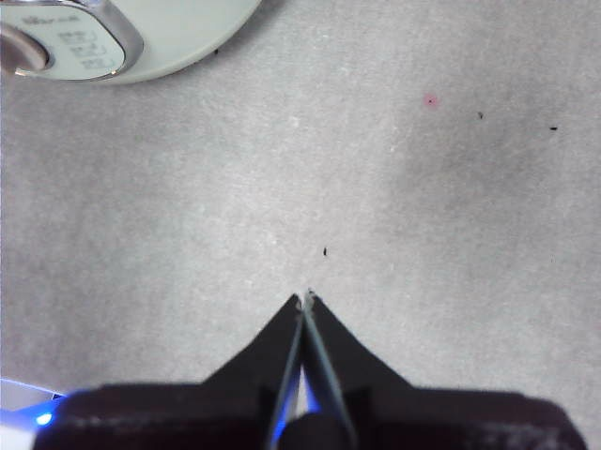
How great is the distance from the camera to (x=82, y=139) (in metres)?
0.303

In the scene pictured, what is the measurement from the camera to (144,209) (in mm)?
298

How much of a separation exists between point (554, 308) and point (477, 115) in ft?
0.474

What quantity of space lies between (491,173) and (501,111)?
0.047 meters

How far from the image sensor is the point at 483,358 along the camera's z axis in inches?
11.26

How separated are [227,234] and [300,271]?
0.057 meters

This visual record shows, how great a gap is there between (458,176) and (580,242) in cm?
9.5

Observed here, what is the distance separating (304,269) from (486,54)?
20.5cm

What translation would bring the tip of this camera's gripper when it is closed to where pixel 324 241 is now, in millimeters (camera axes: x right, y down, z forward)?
(12, -13, 162)

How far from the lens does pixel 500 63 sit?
310 millimetres

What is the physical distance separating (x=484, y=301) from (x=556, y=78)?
0.562ft

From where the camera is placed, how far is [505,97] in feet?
1.008

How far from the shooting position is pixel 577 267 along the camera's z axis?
0.293 meters

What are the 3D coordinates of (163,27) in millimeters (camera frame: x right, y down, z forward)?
(-80, -109, 235)

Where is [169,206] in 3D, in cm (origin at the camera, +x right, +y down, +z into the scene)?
(-9.7, -1.2, 29.8)

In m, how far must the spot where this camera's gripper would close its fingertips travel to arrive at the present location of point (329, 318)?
0.023

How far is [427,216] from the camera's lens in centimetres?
29.7

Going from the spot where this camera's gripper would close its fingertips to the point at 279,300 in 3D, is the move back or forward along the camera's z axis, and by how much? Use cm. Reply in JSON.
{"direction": "forward", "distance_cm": 15.7}

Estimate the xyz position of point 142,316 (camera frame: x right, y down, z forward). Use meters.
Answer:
(-0.113, 0.063, 0.289)

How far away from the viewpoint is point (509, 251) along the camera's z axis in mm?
294

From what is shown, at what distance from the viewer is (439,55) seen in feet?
1.020

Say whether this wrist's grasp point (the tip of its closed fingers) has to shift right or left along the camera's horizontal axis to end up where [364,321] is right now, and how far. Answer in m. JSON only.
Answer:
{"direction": "right", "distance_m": 0.039}
